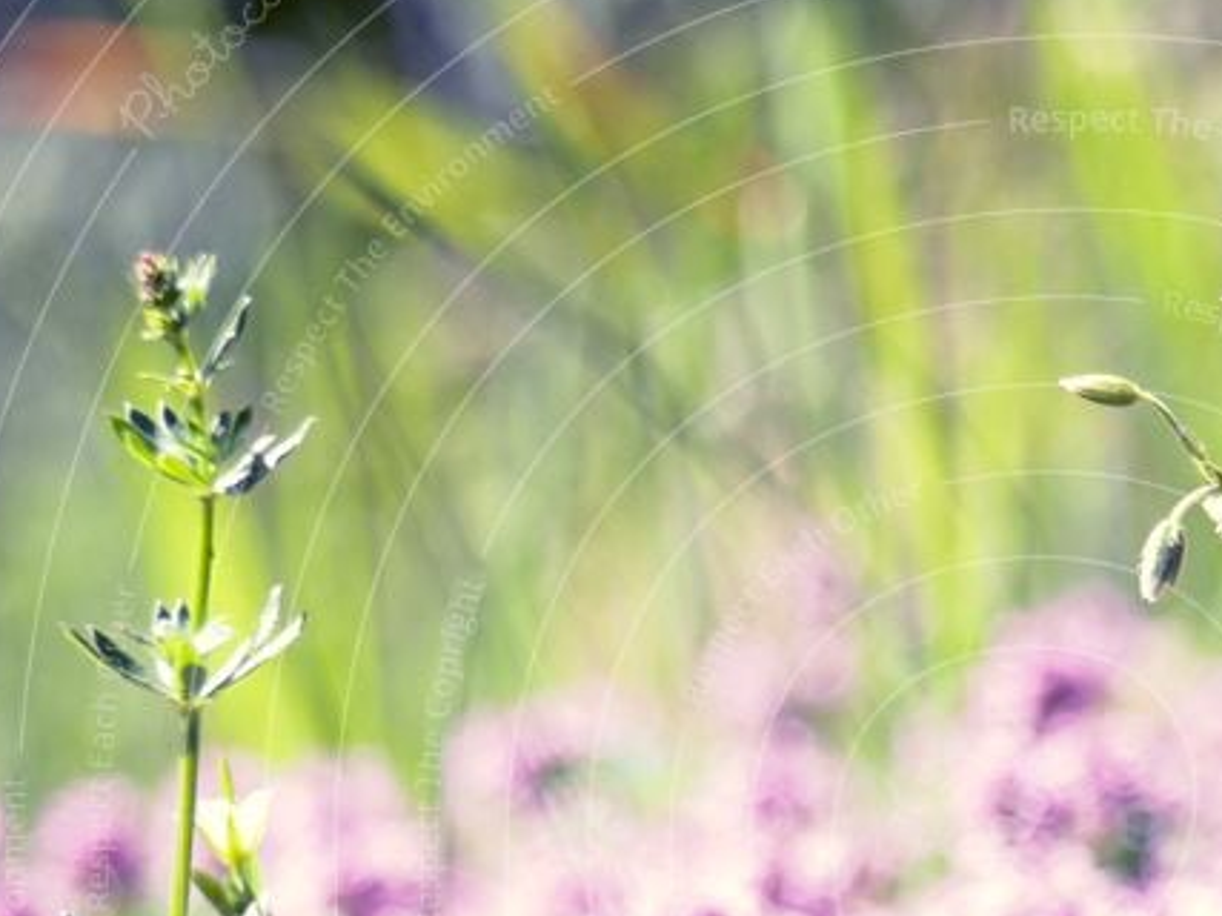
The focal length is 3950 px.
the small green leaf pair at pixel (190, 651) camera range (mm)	398
